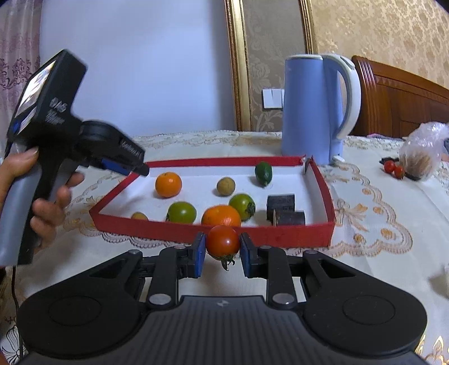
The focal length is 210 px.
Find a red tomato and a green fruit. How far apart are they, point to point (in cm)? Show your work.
Red tomato: at (222, 238), depth ~ 12.2 cm
Green fruit: at (242, 203), depth ~ 25.6 cm
Difference across the image ~ 2.7 cm
Depth difference = 25.6 - 12.2 = 13.4 cm
Distance = sqrt(difference across the image**2 + depth difference**2) = sqrt(2.7**2 + 13.4**2) = 13.7 cm
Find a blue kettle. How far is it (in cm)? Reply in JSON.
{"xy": [315, 128], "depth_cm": 38.5}
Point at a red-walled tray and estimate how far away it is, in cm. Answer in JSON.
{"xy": [315, 235], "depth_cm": 19.9}
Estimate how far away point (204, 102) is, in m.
0.998
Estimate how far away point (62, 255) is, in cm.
21.7
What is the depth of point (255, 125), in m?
0.953
